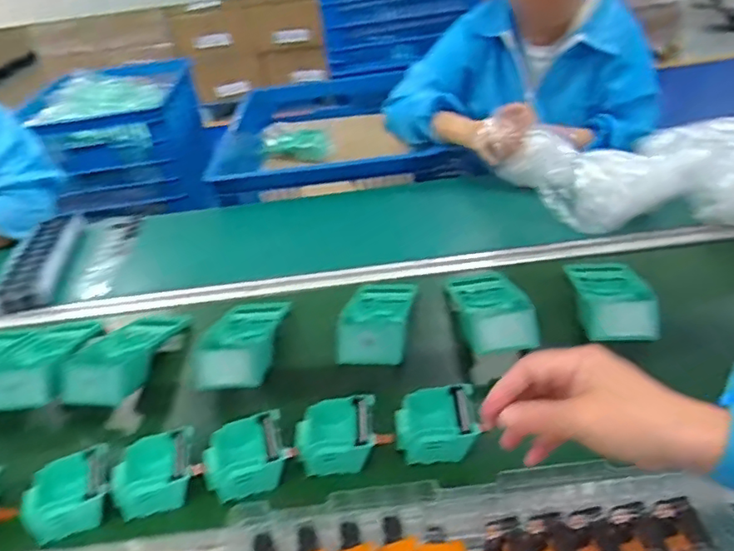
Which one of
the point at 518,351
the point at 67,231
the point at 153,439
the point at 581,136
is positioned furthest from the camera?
the point at 581,136

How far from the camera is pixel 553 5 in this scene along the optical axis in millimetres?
1272

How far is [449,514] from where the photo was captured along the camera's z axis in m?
0.451

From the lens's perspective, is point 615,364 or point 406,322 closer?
point 615,364

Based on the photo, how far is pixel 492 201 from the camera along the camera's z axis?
1.156m

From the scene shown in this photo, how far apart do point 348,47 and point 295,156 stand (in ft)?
1.537

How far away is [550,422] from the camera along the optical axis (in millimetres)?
365

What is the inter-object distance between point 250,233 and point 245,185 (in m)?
0.114

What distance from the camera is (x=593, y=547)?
422 mm

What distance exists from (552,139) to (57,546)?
97.1cm

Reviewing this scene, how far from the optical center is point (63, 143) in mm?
1889

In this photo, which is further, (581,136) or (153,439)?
(581,136)

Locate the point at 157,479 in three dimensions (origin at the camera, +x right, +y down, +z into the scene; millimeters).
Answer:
(-205, 200, 569)

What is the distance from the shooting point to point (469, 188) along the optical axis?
3.943ft

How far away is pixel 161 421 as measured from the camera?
71.1 cm

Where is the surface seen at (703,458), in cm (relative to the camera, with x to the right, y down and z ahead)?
(20.0, 10.8, 33.7)

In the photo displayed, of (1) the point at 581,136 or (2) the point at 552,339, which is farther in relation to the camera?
(1) the point at 581,136

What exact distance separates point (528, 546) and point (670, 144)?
0.868m

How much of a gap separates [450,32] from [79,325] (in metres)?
1.003

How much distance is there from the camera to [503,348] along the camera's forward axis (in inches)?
28.44

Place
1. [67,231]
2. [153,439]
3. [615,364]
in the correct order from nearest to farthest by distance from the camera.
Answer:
[615,364], [153,439], [67,231]

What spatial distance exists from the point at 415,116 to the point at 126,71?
160.7 centimetres

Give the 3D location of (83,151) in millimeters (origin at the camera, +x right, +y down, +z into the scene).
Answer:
(-877, -380, 1905)
